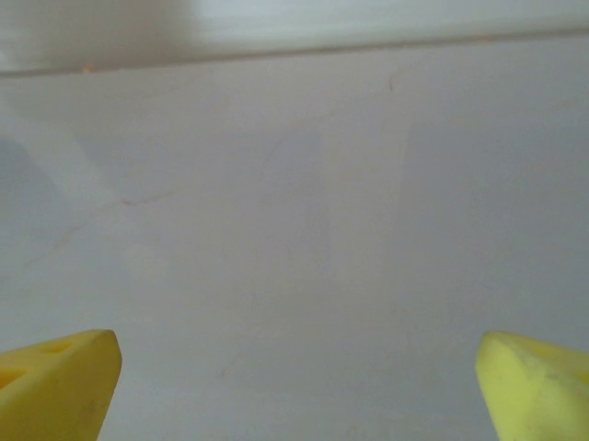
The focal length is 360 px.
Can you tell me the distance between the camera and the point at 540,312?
0.18 m

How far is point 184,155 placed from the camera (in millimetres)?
312

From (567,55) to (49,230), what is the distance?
1.555 feet

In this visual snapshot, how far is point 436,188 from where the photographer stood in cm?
24.7

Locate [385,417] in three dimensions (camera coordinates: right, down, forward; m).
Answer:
(0.042, 0.089, 0.162)

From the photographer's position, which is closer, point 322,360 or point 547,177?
point 322,360

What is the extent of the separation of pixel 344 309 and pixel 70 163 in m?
0.29

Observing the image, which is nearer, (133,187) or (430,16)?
(133,187)

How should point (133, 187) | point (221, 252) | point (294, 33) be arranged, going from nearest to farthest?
point (221, 252)
point (133, 187)
point (294, 33)

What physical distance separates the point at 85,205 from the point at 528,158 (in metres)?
0.34

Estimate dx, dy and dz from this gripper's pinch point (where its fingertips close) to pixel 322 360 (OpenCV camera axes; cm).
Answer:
(1.4, 3.7, 8.8)

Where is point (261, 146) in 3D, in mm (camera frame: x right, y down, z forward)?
(-26, -63, 306)

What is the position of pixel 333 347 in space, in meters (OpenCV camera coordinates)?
(0.021, 0.066, 0.186)

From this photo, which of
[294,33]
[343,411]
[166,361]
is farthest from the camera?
[294,33]

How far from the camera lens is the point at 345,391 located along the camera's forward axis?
17.1 centimetres

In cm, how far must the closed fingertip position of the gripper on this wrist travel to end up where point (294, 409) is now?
9.3

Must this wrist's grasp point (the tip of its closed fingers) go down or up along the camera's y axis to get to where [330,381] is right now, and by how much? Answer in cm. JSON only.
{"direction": "down", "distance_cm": 4.5}

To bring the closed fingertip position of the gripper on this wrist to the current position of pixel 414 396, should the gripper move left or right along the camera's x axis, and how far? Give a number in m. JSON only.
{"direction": "right", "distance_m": 0.055}

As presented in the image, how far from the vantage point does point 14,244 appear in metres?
0.27

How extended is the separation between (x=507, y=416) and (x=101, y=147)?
0.36 meters

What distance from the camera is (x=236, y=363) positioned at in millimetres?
187

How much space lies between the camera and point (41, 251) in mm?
261

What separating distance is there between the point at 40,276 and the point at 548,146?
37.1 centimetres

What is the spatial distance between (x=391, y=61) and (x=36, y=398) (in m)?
0.39

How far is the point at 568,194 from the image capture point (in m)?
0.23

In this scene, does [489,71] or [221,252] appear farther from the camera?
[489,71]

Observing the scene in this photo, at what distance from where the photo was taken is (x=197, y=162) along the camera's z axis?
11.96 inches
